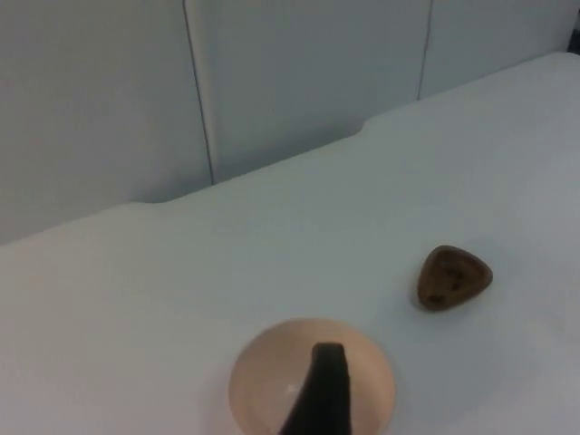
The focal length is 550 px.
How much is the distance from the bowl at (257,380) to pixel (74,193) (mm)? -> About 381 mm, straight-line.
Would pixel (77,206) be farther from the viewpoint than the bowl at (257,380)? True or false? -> True
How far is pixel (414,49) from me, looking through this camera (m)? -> 0.912 m or so.
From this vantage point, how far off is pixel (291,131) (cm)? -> That's 87.5 cm.
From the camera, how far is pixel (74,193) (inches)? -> The depth is 29.1 in.
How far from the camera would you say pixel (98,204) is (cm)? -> Depth: 76.6 cm.
